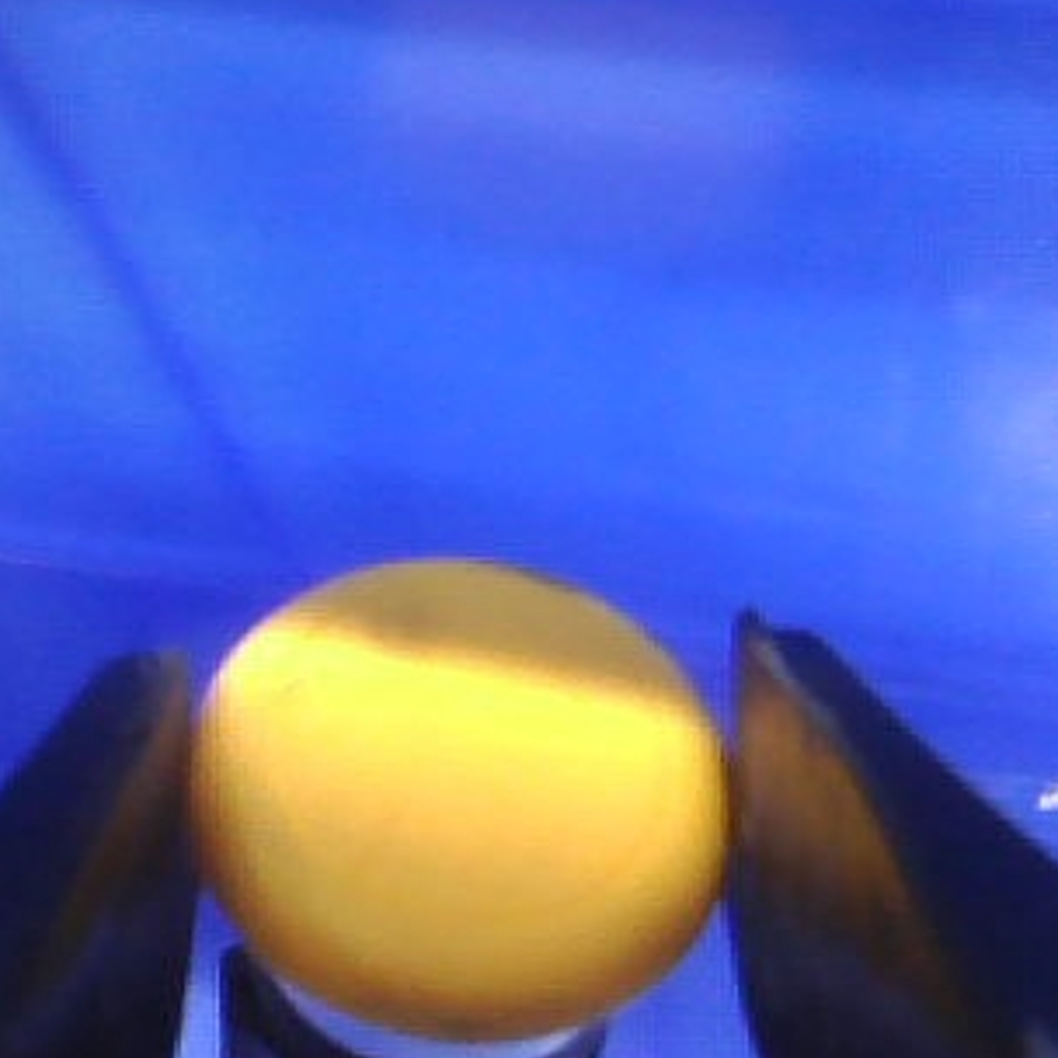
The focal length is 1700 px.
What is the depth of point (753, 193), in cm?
10.7
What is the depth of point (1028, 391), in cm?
12.5
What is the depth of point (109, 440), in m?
0.167
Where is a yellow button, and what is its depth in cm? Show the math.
Location: (457, 777)
Endpoints: (459, 562), (459, 1038)
Size in pixels = 1038 - 562 = 476 px
True size ≈ 3.2 cm
Distance from the camera = focal length * true size / size in pixels = 1700 * 3.2 / 476 = 11.4 cm
